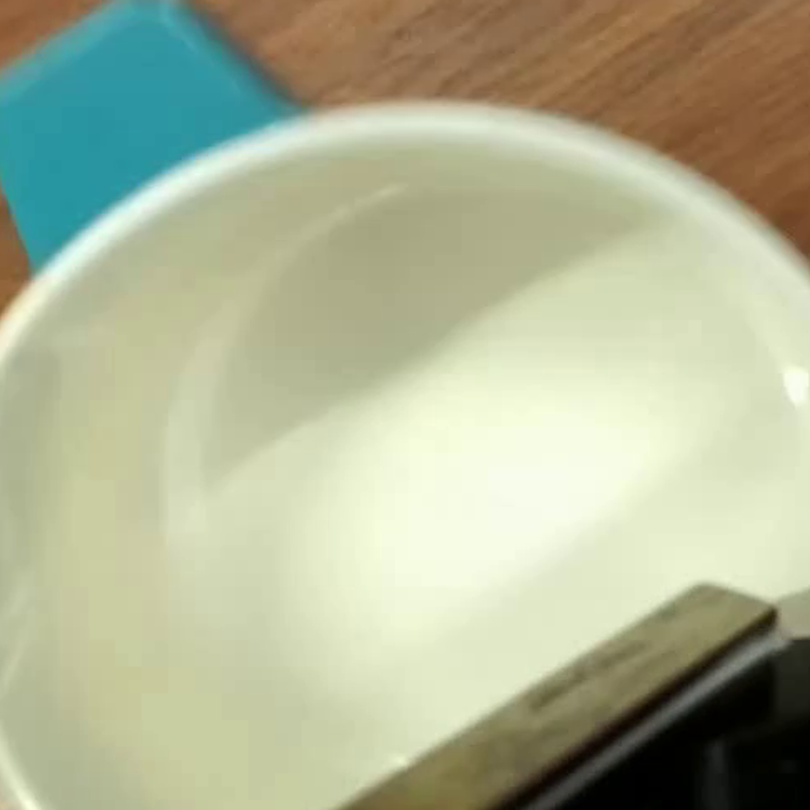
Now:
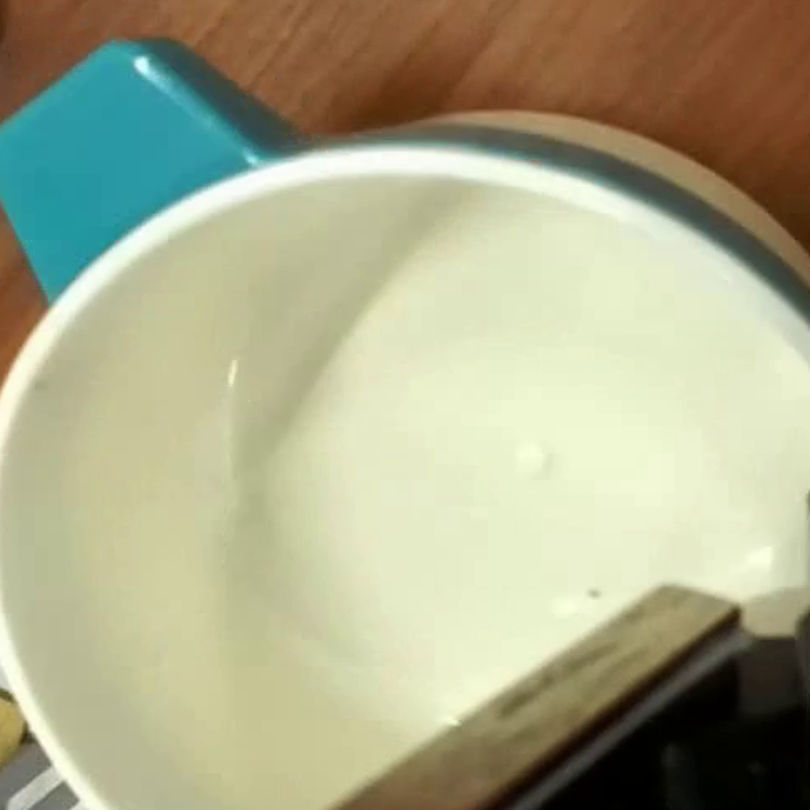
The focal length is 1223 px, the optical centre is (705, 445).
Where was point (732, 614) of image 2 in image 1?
moved
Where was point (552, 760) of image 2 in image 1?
on the gripper
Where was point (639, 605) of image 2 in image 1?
moved
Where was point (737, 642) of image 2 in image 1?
on the gripper
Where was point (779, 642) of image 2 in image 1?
on the gripper
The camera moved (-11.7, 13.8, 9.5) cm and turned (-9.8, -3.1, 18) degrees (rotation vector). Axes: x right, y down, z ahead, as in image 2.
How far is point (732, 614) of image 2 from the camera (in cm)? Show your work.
In image 1: it moved, so can't triangulate
Depth by eye ≈ 12.4 cm
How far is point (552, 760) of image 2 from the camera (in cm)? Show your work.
In image 1: it moves with the camera, so can't triangulate
Depth by eye ≈ 10.3 cm
